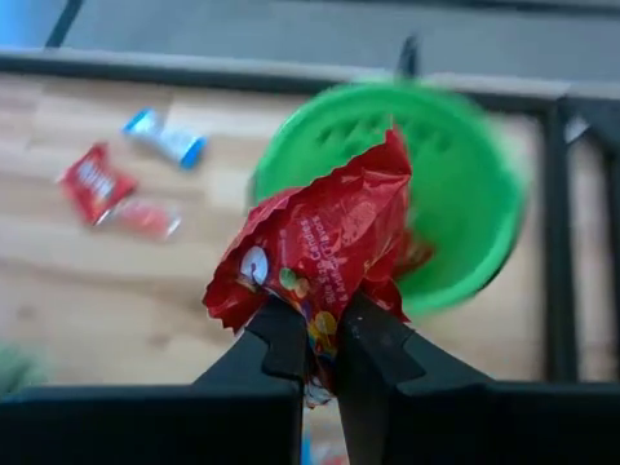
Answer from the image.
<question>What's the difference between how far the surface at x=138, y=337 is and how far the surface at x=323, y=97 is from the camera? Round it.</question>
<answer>0.08 m</answer>
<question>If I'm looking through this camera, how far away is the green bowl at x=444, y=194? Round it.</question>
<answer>0.35 m</answer>
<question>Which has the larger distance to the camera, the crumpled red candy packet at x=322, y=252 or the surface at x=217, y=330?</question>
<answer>The surface at x=217, y=330</answer>
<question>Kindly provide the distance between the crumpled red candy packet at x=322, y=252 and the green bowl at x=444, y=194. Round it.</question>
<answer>0.28 m</answer>
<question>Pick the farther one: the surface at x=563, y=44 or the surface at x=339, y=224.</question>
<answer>The surface at x=563, y=44</answer>
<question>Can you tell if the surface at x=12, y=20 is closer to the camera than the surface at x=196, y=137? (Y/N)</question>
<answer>N</answer>
